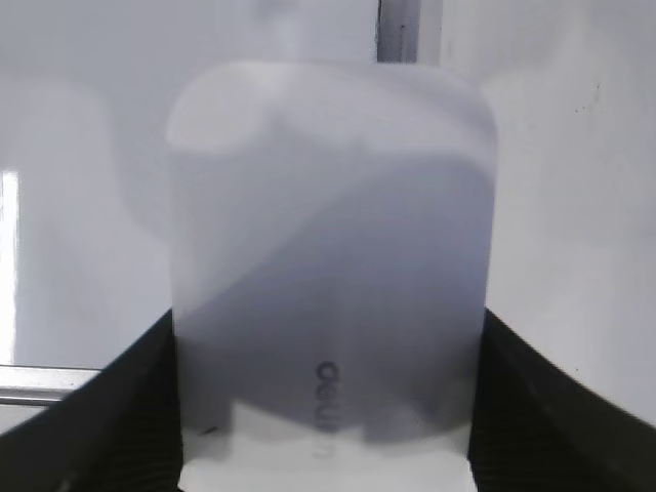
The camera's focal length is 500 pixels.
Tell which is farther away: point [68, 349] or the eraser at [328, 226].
point [68, 349]

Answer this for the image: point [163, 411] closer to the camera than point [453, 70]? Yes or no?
yes

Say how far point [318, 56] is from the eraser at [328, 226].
15.2 cm

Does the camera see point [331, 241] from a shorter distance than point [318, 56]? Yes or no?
yes

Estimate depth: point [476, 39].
23.7 cm

